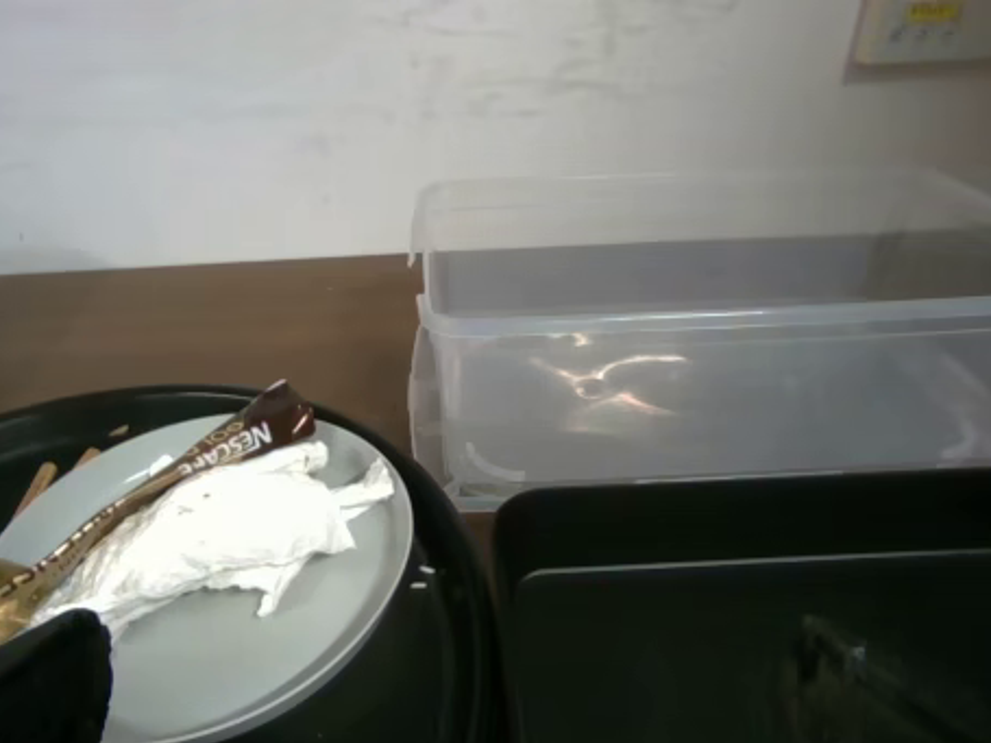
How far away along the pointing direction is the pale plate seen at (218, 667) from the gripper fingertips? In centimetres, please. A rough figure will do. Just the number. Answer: 13
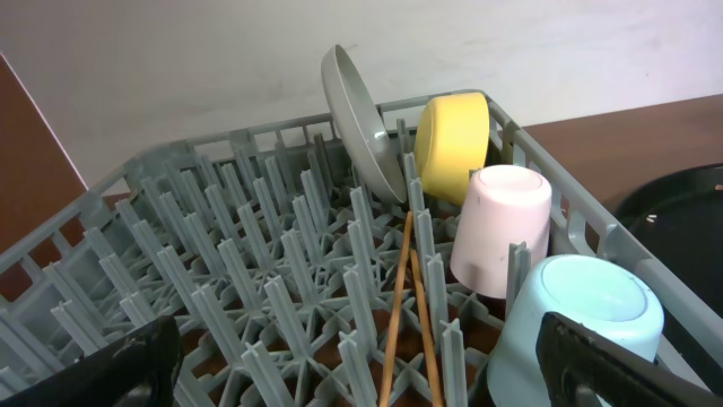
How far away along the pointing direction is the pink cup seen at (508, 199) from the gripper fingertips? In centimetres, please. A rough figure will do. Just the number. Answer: 16
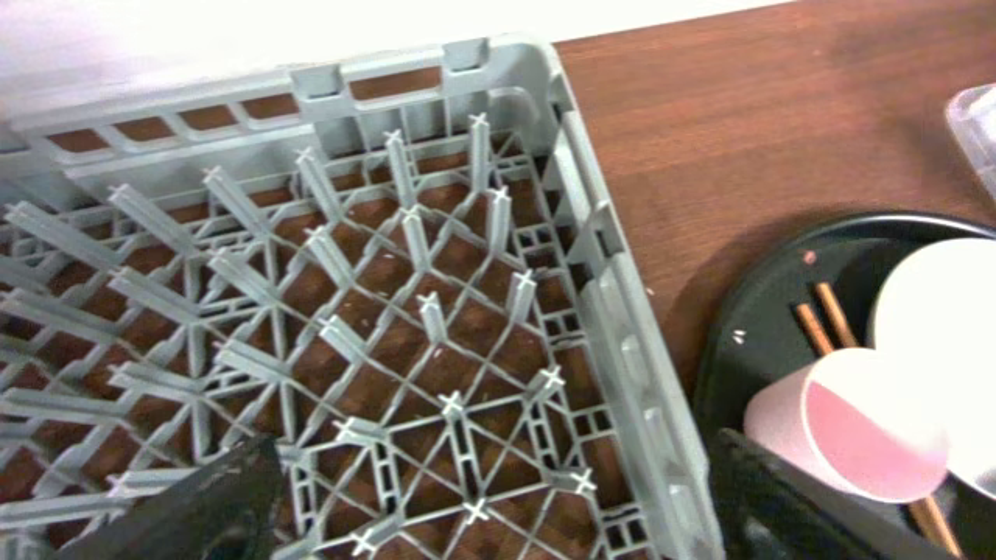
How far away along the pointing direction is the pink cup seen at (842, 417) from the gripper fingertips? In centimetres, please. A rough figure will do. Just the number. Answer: 15
